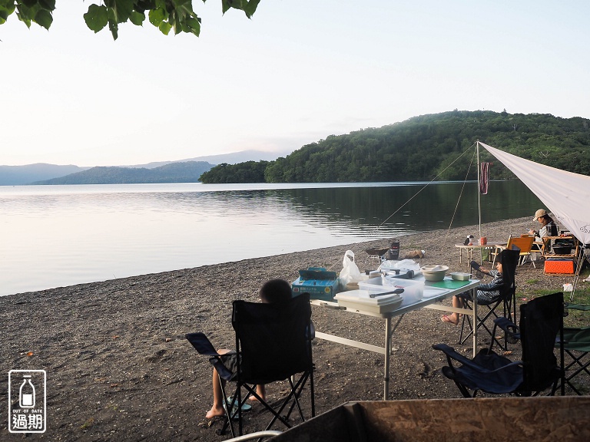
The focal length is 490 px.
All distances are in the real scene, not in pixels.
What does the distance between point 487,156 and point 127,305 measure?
72377 mm

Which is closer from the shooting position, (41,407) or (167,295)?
(41,407)

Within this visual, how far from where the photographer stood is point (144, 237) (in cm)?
2300

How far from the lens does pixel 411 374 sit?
13.6 ft

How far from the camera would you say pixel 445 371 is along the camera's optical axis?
2.82 meters

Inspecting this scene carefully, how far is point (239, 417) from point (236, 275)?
24.0 feet

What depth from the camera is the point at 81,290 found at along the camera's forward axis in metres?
9.09

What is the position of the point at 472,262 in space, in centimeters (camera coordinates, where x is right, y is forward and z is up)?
(198, 545, -47)

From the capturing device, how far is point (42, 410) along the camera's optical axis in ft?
11.8

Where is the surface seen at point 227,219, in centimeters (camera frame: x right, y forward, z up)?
(-437, 3144, 7)

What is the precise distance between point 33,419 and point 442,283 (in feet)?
10.6

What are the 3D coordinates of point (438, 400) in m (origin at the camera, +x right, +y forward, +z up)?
(0.32, 1.10, -0.40)

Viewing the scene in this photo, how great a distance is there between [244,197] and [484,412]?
62179mm

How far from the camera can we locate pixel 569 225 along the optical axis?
6699 mm

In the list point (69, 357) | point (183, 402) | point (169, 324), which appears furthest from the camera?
point (169, 324)

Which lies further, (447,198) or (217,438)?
(447,198)

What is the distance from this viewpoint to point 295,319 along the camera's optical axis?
9.35 feet

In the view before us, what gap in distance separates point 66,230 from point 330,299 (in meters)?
26.5

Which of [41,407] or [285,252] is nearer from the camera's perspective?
[41,407]

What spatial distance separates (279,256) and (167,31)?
410 inches

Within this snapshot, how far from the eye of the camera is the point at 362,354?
4.70 m

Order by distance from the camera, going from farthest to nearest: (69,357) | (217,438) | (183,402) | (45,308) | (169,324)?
(45,308)
(169,324)
(69,357)
(183,402)
(217,438)

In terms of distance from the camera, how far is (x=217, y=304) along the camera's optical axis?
7254 mm
